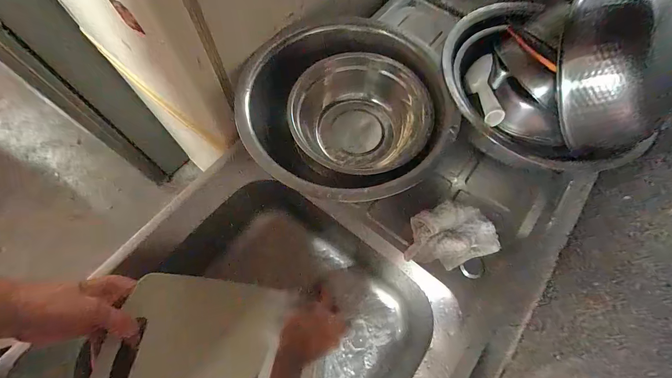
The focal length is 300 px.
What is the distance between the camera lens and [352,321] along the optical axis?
0.594m

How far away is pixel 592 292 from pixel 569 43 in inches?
13.00

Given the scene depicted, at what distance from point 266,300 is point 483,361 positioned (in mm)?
338

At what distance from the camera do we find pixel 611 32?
39.9 centimetres

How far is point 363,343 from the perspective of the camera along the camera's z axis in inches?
22.58

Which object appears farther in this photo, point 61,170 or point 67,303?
point 61,170

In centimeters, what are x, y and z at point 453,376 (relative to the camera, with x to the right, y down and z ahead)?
(15.6, 24.9, 40.1)

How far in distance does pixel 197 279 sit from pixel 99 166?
4.525 ft

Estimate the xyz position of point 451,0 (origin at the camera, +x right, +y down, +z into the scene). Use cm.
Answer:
(26.1, -42.4, 67.9)

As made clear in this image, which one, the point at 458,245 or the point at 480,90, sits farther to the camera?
the point at 480,90

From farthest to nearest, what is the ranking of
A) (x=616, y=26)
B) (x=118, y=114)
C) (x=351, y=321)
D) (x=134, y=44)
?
1. (x=118, y=114)
2. (x=351, y=321)
3. (x=134, y=44)
4. (x=616, y=26)

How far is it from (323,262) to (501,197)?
361mm

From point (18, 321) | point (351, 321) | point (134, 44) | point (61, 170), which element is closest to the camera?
point (18, 321)

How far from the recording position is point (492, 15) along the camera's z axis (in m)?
0.543

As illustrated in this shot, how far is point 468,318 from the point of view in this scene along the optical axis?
0.438m

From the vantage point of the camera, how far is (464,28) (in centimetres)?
54.2

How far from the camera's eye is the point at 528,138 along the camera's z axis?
17.97 inches

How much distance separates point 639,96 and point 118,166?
1.746 meters

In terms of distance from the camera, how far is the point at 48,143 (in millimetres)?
1492

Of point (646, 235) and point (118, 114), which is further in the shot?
point (118, 114)

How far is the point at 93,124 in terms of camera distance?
0.926 meters

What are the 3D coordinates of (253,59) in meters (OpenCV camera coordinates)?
(-0.135, -0.212, 0.497)

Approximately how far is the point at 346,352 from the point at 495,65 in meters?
0.582
